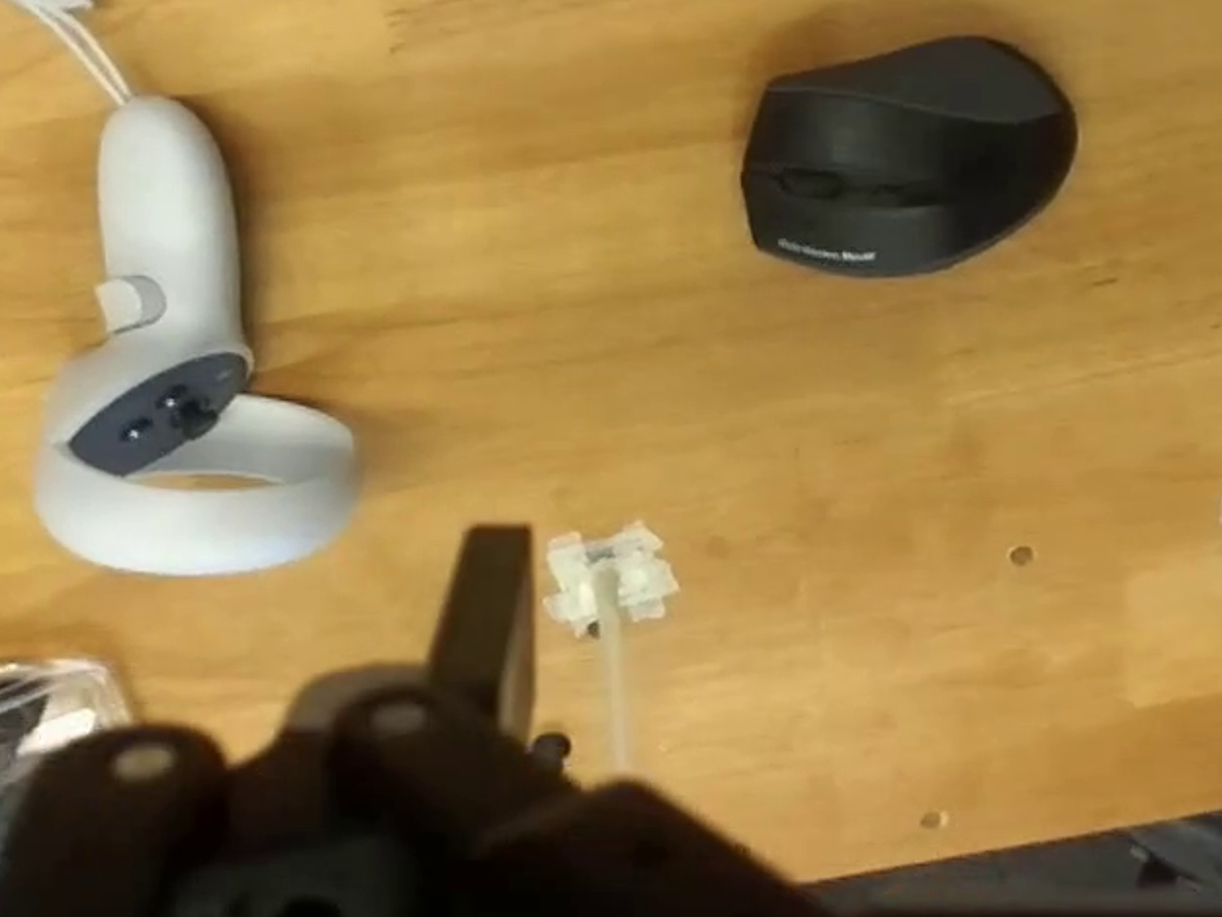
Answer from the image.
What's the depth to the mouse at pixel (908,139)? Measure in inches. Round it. about 16 in
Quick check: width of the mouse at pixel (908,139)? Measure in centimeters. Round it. about 7 cm
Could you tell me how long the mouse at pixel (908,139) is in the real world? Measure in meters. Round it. about 0.10 m
